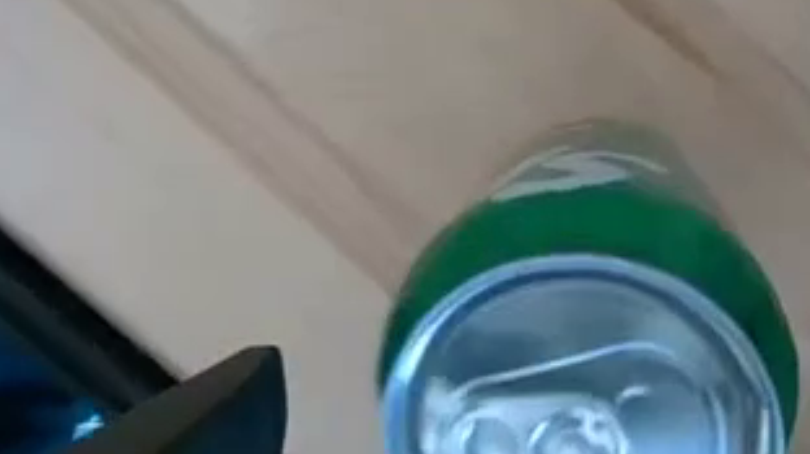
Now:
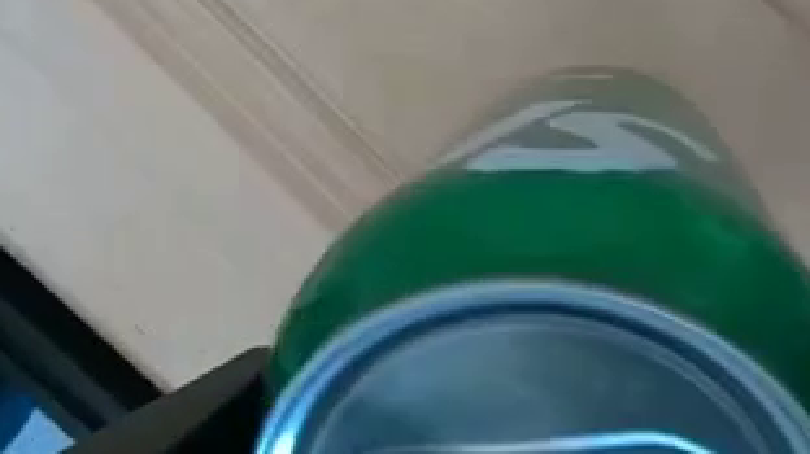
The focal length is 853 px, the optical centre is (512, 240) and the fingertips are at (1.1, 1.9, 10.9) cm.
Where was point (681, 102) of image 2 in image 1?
[643, 138]
